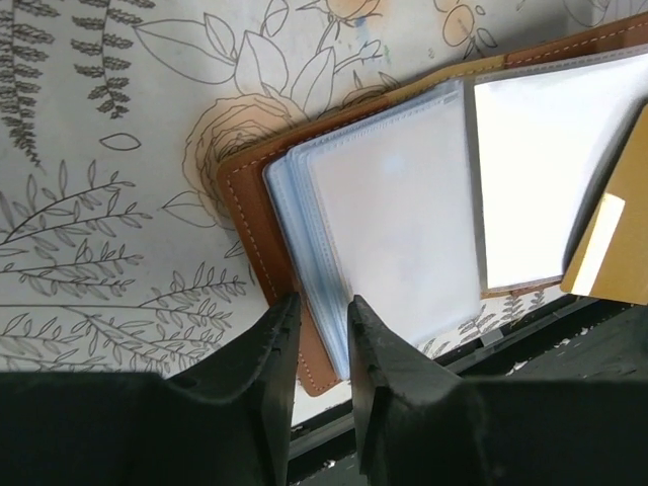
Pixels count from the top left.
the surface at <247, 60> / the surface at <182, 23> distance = 1.8cm
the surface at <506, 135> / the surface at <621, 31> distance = 5.0cm
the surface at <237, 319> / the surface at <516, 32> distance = 13.9cm
